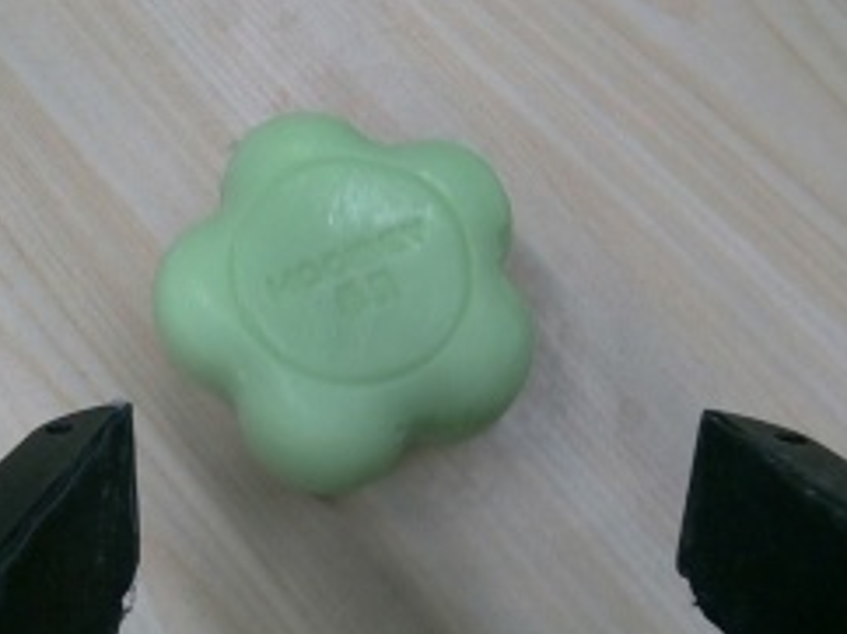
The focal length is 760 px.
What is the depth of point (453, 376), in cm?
12.0
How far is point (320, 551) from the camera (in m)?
0.148
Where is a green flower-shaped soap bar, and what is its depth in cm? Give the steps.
Pixel: (344, 313)
Endpoints: (182, 363), (510, 213)
Size in the image = √((510 − 182)² + (363 − 213)²) = 361 px
Real size ≈ 6.1 cm
Distance = focal length × real size ÷ size in the image = 760 × 6.1 ÷ 361 = 12.8 cm
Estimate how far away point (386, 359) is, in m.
0.119
